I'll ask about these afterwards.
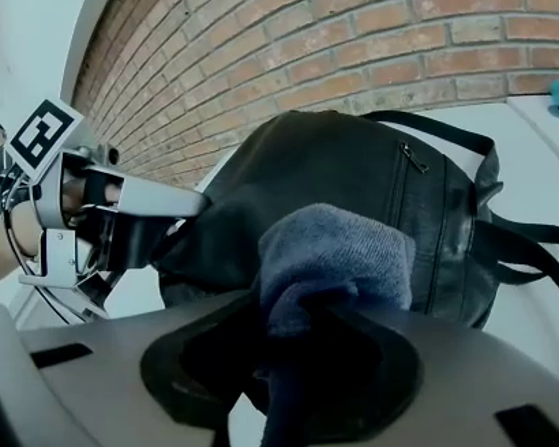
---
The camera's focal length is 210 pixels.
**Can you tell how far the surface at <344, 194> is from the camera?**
17.6 cm.

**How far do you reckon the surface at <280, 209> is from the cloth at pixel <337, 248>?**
8.1 cm.

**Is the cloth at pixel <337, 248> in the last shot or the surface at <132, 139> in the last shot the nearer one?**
The cloth at pixel <337, 248> in the last shot.

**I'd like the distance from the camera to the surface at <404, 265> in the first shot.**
9.7 cm.

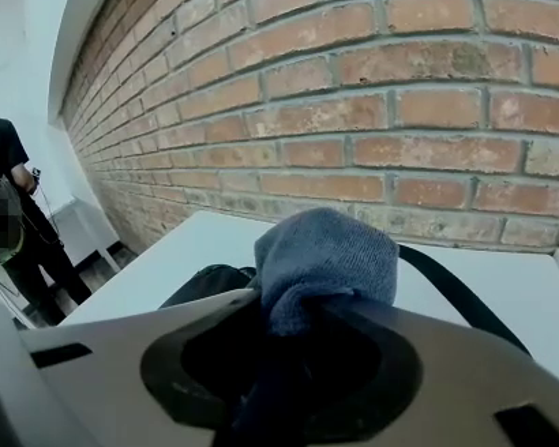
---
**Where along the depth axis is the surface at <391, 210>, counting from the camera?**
30.5 cm.

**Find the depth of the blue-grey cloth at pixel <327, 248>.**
9.8 cm.

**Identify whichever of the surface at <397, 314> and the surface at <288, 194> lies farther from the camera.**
The surface at <288, 194>.

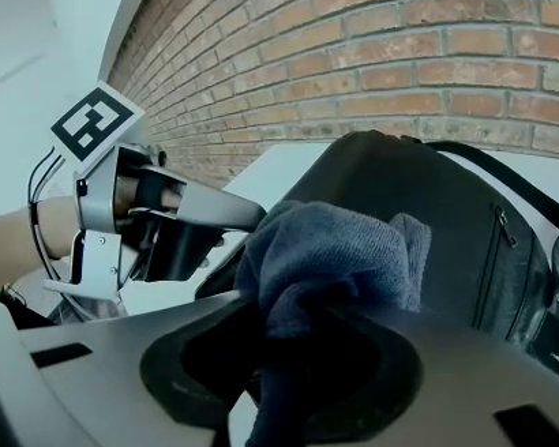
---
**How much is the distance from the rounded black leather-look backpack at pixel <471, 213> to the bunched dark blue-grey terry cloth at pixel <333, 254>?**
16.0 cm.

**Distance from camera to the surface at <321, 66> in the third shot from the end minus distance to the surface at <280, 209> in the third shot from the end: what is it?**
20.9 cm.

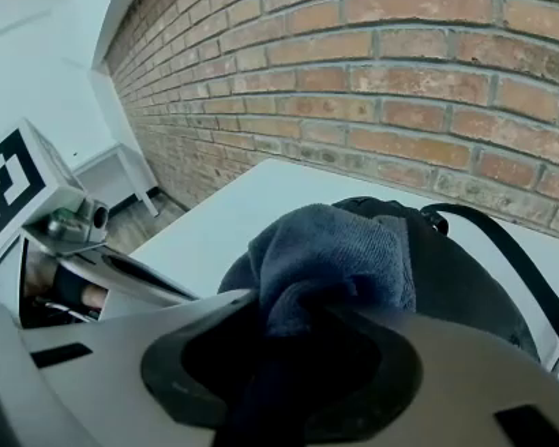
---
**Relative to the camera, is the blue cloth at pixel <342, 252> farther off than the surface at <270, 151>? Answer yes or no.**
No.

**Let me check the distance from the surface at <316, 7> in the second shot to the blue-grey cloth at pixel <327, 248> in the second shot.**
30.0 cm.

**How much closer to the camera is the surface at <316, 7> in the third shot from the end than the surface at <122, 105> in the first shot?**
56.8 cm.

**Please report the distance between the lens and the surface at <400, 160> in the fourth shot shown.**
35.0 cm.

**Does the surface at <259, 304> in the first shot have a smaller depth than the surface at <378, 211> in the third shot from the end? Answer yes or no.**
Yes.

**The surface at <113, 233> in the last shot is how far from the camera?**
174.5 cm.

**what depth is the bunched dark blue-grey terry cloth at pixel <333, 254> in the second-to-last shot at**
9.9 cm.

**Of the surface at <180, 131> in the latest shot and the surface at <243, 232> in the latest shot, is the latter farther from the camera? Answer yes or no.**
No.

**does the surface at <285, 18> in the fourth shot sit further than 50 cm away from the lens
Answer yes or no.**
No.

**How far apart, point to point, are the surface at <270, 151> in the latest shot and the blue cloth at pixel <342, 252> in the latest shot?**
53.0 cm.

